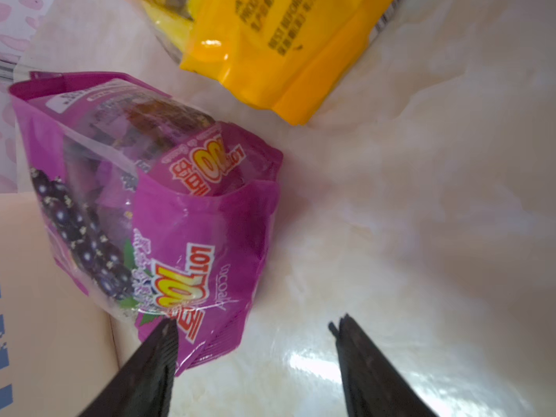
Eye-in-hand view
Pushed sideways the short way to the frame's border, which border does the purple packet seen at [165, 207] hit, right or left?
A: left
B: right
A: left
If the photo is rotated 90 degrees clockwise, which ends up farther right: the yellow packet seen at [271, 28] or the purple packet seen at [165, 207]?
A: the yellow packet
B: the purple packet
A: the yellow packet
